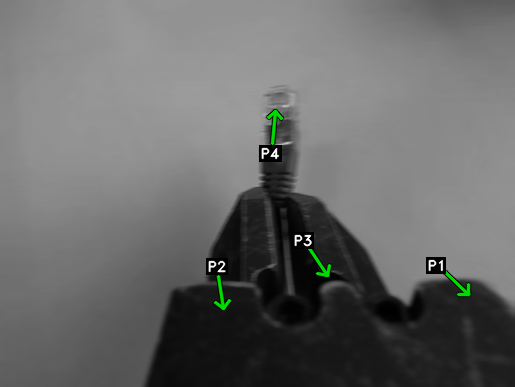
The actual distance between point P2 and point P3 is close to 2 centimetres.
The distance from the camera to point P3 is 6 centimetres.
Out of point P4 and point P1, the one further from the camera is point P4.
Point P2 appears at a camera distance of 6 centimetres.
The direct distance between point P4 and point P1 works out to 7 centimetres.
